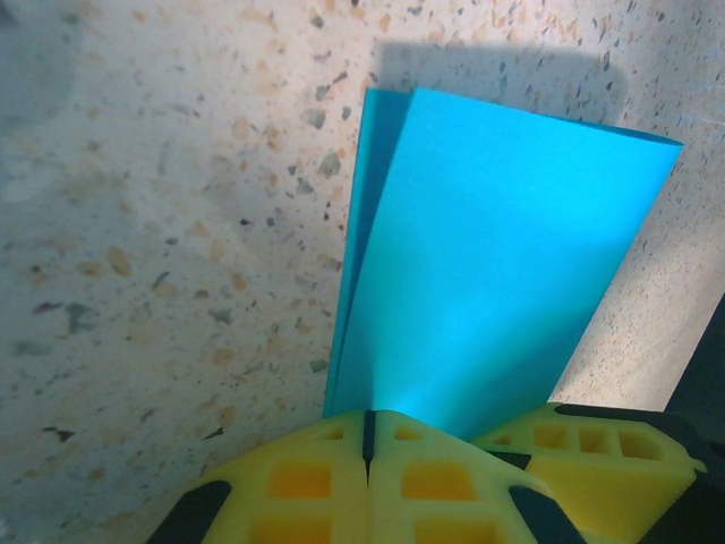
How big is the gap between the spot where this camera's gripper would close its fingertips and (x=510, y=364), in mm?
46

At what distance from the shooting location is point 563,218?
0.314 ft

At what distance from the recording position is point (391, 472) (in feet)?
0.22

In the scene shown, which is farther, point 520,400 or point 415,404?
point 520,400

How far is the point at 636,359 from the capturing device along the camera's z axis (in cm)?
28.2

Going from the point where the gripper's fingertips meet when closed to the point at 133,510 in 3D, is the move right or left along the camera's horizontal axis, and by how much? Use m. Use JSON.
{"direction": "left", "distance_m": 0.034}

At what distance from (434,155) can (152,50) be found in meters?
0.04

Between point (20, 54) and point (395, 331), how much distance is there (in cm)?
6.7

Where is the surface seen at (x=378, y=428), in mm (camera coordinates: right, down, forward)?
(3, 29, 80)

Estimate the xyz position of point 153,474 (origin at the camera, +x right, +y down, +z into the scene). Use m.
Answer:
(-0.030, 0.029, 0.063)

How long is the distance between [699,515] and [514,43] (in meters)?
0.13

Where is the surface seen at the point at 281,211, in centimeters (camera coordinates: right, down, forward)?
(-1.1, -0.8, 6.1)

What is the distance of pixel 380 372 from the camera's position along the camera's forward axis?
88 mm

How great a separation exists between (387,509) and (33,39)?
0.206 feet

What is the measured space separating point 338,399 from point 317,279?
0.091ft

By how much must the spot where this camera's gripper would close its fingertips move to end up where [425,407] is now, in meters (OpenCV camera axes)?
(0.014, -0.002, 0.012)

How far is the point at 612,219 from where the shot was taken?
0.10 metres

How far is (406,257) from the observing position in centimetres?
7.7

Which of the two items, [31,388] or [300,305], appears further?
[300,305]

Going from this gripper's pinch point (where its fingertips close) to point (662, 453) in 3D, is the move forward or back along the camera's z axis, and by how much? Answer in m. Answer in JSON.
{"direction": "forward", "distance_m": 0.025}

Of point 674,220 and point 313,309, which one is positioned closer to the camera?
point 313,309

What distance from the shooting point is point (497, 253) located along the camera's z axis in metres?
0.09

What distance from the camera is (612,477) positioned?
4.60 inches

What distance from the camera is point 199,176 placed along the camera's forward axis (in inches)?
2.02

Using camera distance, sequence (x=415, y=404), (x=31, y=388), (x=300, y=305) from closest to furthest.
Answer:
(x=31, y=388), (x=300, y=305), (x=415, y=404)

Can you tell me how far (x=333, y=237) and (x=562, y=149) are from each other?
0.05 metres

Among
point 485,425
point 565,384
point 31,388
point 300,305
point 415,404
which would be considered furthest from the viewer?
point 565,384
